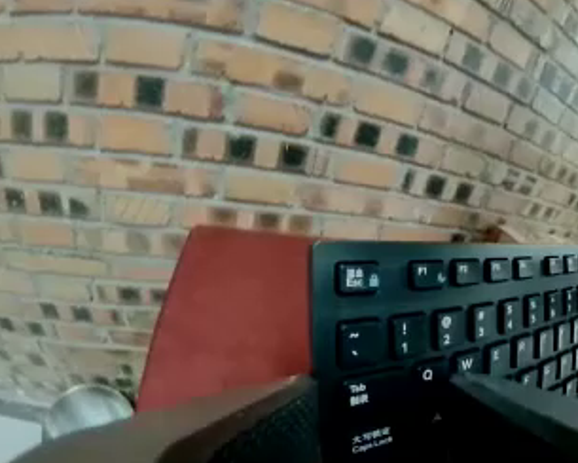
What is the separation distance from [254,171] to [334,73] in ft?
0.623

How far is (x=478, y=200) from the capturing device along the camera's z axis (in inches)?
20.77

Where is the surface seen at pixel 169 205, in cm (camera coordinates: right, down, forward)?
(-19.1, -4.0, 47.3)

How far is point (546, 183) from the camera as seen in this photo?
1.708ft

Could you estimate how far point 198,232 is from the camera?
476 millimetres

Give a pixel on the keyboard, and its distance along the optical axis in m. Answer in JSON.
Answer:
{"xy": [541, 310], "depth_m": 0.086}

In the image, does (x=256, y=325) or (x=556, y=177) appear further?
(x=556, y=177)

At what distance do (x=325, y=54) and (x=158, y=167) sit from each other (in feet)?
0.956

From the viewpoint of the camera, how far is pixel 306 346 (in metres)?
0.314

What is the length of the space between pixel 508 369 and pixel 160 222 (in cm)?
50.5

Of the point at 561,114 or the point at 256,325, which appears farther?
the point at 561,114

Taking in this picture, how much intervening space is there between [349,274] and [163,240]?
474mm

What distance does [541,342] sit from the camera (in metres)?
0.083

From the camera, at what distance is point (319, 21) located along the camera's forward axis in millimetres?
349

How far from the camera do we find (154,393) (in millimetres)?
246

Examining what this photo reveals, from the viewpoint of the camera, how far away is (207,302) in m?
0.354

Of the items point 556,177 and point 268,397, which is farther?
point 556,177

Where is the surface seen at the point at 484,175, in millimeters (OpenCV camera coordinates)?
(396, -123, 495)
